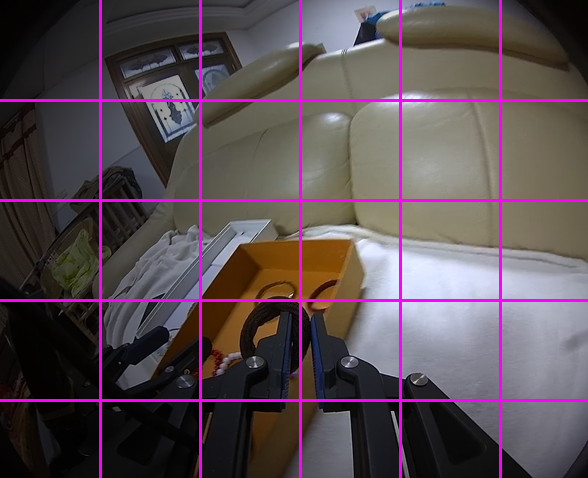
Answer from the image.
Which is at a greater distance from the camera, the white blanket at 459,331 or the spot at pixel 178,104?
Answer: The spot at pixel 178,104
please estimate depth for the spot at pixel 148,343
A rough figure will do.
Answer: 17 centimeters
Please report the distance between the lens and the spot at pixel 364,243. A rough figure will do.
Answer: 36 centimeters
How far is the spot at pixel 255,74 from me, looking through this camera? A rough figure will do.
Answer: 48 centimeters
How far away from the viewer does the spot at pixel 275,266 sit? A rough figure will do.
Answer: 37 centimeters
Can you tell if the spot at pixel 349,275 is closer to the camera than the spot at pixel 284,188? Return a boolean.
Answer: True
